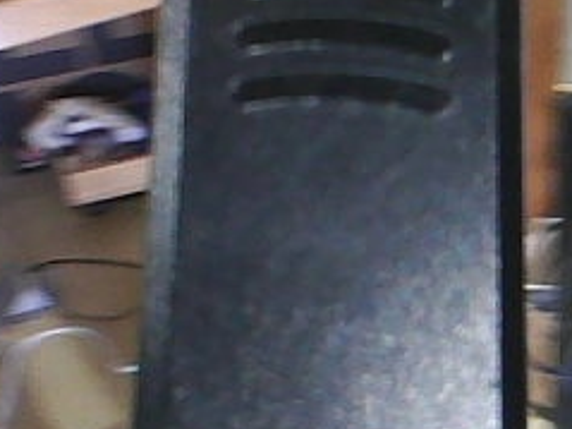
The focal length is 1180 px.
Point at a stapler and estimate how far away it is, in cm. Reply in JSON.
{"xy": [329, 317], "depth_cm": 10.1}
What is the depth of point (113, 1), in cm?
123.9
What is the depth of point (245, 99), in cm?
11.0
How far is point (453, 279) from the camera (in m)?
0.10
